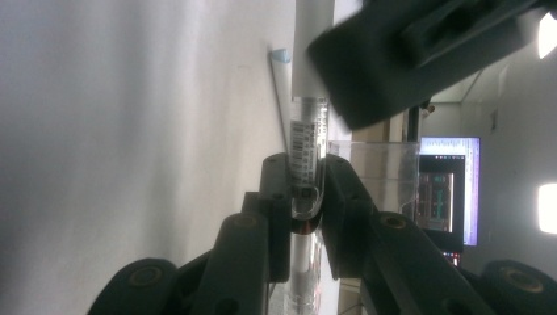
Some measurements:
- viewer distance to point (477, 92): 3.26 meters
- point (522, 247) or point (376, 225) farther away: point (522, 247)
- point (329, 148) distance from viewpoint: 0.34 meters
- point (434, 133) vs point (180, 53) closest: point (180, 53)
